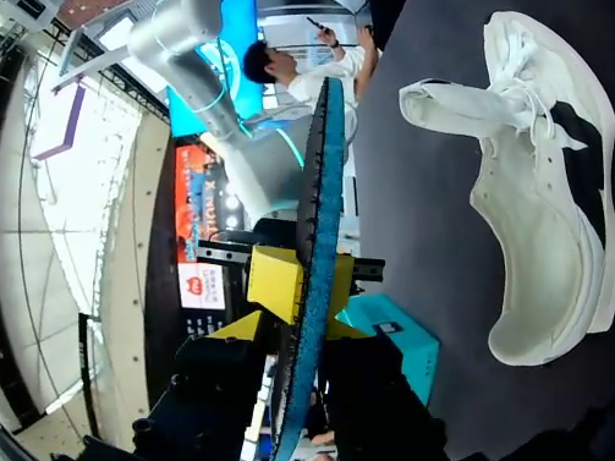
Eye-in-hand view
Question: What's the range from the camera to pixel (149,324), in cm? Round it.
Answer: About 492 cm.

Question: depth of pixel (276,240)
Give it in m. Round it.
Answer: Approximately 0.19 m.

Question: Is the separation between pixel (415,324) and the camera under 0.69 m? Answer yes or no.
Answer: Yes

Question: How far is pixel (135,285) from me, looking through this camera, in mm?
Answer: Maybe 4691 mm.

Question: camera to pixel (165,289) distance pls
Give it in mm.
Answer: Its depth is about 5391 mm.

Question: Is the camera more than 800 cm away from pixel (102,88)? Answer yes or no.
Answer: No

